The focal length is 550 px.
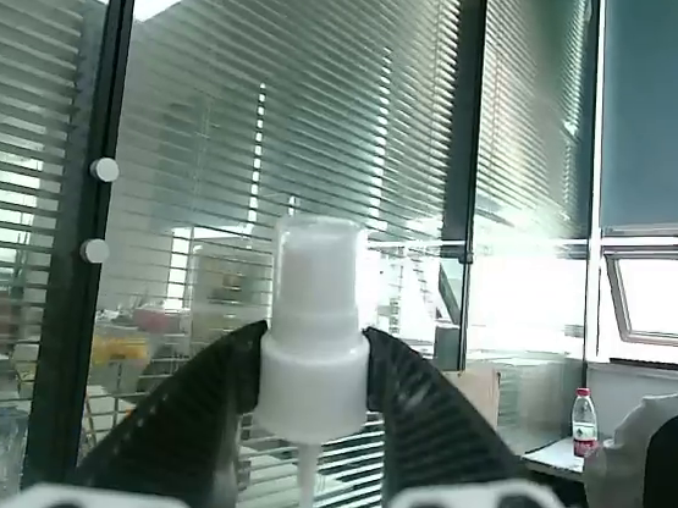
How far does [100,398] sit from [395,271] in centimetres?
56.3

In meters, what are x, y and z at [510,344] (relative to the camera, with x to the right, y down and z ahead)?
(0.419, 0.223, 1.358)

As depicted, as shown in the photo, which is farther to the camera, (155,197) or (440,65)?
(440,65)

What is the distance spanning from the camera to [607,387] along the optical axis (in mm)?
1665

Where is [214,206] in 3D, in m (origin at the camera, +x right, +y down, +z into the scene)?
(-0.170, -0.064, 0.748)

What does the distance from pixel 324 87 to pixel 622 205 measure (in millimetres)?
1231

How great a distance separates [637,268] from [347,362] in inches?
72.28

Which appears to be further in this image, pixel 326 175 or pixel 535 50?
pixel 535 50

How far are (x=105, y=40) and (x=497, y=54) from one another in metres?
0.954

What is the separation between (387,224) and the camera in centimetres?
101.3

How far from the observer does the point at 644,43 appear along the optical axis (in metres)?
1.716

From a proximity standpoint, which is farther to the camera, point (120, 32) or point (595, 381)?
point (595, 381)

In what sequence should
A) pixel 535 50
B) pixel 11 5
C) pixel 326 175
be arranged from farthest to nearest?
pixel 535 50 > pixel 326 175 > pixel 11 5

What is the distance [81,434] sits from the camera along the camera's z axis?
24.63 inches

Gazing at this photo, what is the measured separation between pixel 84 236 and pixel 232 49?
1.100 ft

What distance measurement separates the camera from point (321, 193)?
89.1 centimetres

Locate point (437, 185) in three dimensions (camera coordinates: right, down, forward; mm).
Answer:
(202, -141, 1128)

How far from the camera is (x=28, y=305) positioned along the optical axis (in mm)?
585

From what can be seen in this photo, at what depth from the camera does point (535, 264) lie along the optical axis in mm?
1457

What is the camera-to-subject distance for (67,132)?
24.04 inches

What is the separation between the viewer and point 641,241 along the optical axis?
167.7 centimetres

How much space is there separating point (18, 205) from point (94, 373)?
204 mm

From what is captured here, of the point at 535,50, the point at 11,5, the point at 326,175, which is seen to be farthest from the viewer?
the point at 535,50
